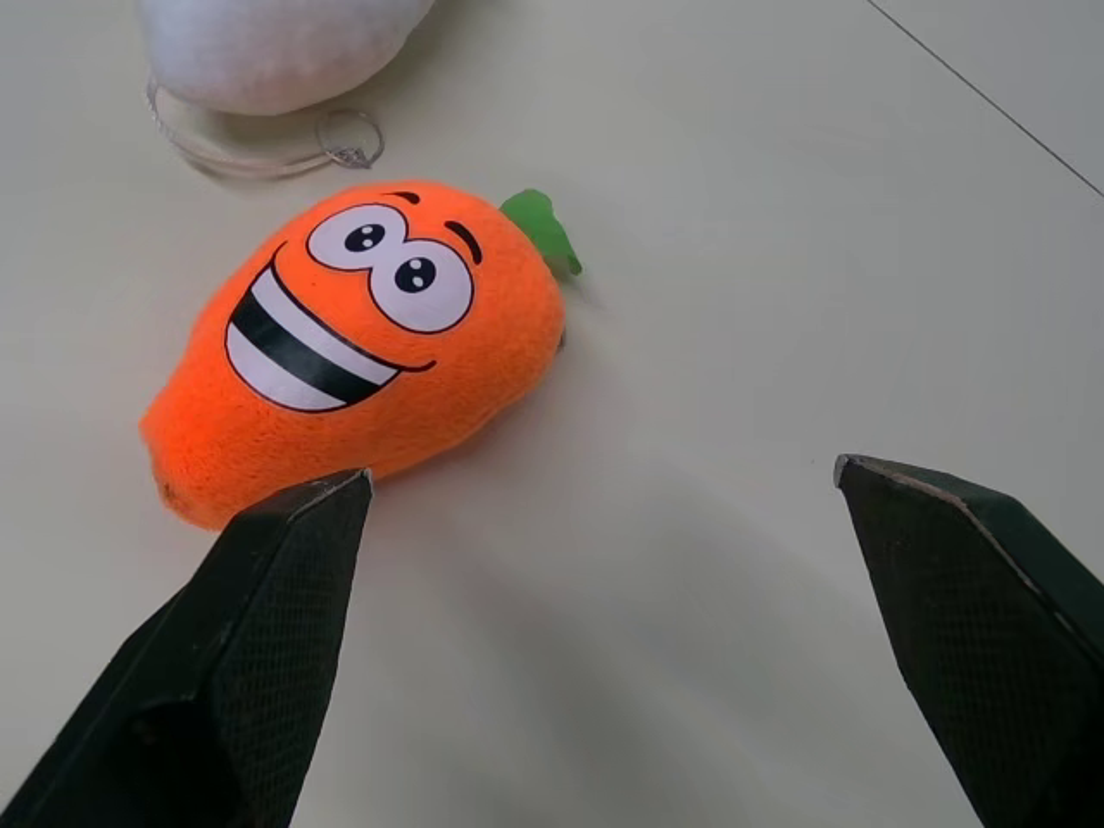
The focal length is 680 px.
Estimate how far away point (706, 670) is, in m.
0.170
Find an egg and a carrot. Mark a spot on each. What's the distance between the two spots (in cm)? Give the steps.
Egg: at (276, 45), depth ~ 17.9 cm
Carrot: at (363, 345), depth ~ 14.6 cm
Gap in the image plane ~ 9.0 cm
Depth gap = 17.9 - 14.6 = 3.3 cm
Distance = sqrt(gap in the image plane**2 + depth gap**2) = sqrt(9.0**2 + 3.3**2) = 9.6 cm
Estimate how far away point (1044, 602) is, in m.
0.062
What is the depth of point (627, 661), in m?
0.171
